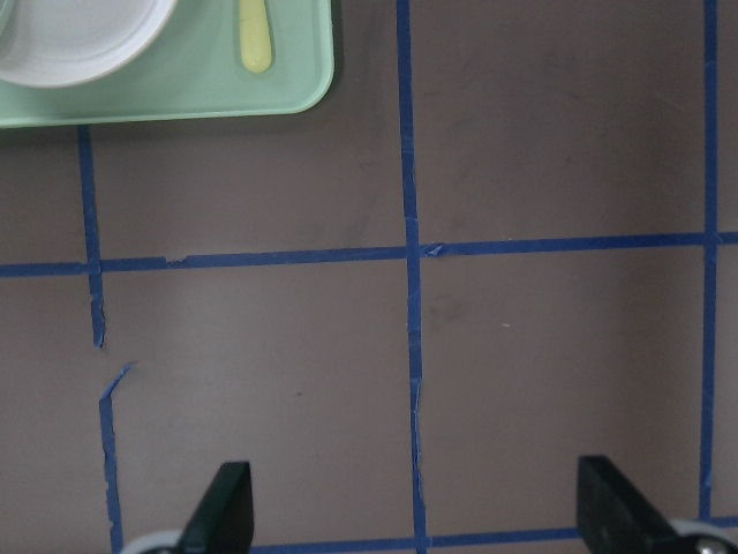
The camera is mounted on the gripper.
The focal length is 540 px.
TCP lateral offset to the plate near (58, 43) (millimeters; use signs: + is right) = -244
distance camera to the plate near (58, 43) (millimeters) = 390
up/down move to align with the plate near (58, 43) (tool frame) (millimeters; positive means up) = 205
